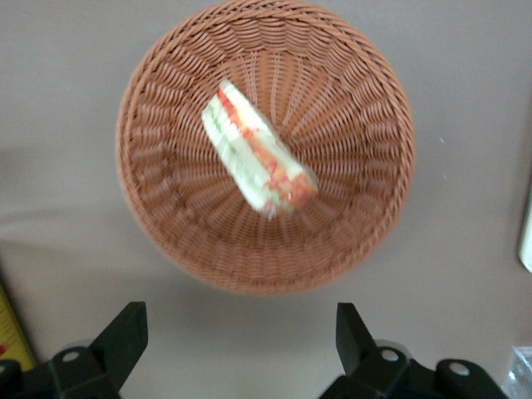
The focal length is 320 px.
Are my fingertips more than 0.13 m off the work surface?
Yes.
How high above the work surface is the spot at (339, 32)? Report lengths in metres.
Its height is 0.055 m.
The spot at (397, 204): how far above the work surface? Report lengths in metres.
It's 0.060 m up.
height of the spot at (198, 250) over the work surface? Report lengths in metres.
It's 0.037 m up.
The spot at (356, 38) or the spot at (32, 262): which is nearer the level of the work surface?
It's the spot at (32, 262).
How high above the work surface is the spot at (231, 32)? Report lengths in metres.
Its height is 0.039 m.
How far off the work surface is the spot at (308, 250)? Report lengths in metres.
Its height is 0.026 m.
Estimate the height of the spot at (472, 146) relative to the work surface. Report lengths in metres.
Its height is 0.000 m.
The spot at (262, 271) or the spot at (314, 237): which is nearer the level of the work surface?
It's the spot at (314, 237).
